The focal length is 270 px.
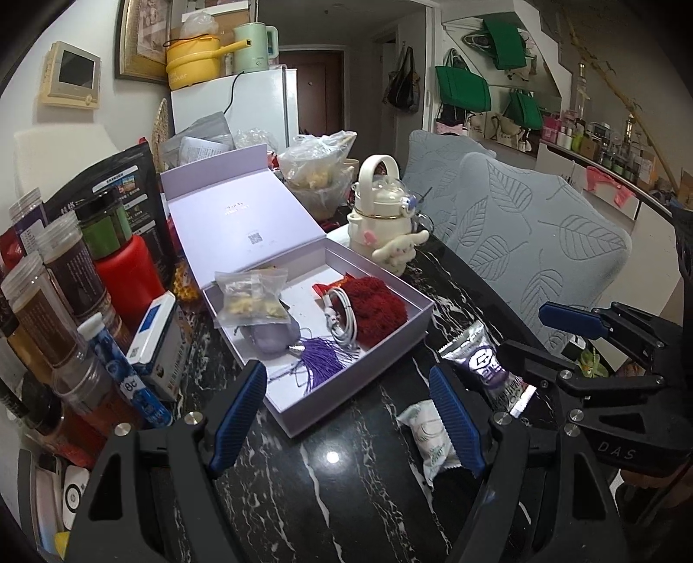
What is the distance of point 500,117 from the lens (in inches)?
65.87

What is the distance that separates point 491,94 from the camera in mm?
1550

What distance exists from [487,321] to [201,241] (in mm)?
460

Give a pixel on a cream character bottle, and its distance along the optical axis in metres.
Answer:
[386, 212], 0.349 metres

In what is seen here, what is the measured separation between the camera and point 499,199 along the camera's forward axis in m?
0.492

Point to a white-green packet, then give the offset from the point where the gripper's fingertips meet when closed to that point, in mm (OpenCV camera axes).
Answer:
(427, 433), offset (72, 88, 72)

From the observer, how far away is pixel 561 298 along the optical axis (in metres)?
0.369

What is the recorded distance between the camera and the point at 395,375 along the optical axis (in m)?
0.301

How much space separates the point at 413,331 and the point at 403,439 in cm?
12.7

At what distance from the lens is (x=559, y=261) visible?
376mm

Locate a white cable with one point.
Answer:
(342,316)

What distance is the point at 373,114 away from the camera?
2650 mm

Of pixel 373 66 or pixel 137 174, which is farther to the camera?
pixel 373 66

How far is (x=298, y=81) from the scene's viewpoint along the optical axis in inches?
109.41

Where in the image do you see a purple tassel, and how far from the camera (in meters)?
(323,357), 0.309 meters

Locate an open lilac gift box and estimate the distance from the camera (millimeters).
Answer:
(407, 334), 300 millimeters

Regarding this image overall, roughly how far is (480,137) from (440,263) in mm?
2024

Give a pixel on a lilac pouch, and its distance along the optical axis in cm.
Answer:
[271,338], 30.5 cm

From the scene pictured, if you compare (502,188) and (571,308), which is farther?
(502,188)

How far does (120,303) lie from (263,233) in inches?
9.65

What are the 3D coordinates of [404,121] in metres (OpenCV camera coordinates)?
(0.536, -1.542, 1.996)

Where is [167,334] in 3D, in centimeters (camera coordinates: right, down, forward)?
(-21.5, 5.1, 26.7)
